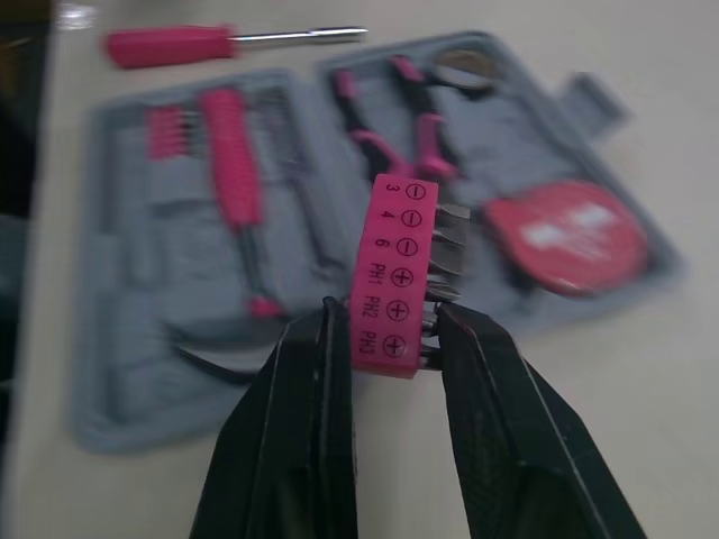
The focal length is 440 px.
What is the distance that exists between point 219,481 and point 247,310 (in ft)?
0.447

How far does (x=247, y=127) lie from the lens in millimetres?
240

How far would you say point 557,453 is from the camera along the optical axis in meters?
0.059

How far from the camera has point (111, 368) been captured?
0.584 feet

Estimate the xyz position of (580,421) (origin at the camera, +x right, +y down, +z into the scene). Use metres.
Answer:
(0.031, 0.021, 0.064)

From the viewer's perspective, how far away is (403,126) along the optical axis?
0.246 meters

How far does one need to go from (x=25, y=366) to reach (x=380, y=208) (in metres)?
0.165

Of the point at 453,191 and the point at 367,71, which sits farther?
the point at 367,71

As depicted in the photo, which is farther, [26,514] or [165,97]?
[165,97]

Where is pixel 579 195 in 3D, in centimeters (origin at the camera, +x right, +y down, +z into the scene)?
(10.1, -3.5, 20.7)

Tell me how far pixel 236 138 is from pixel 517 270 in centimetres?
15.4

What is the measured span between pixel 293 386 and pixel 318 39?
0.301 meters

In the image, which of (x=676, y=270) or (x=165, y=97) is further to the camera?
(x=165, y=97)

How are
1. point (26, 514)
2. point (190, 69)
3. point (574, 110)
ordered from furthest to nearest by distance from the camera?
point (190, 69) → point (574, 110) → point (26, 514)

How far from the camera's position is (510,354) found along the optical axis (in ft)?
0.243

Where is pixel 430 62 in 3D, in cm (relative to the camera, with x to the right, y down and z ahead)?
(4.2, -12.7, 27.0)

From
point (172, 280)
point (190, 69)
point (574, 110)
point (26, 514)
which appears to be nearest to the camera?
point (26, 514)

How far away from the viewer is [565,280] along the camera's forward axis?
184 millimetres

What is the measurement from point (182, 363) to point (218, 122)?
132 mm

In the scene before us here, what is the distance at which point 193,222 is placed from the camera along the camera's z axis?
214mm

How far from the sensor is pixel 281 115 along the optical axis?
0.252 m

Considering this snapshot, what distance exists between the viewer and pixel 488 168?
0.229m

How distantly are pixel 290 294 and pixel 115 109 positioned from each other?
170 mm
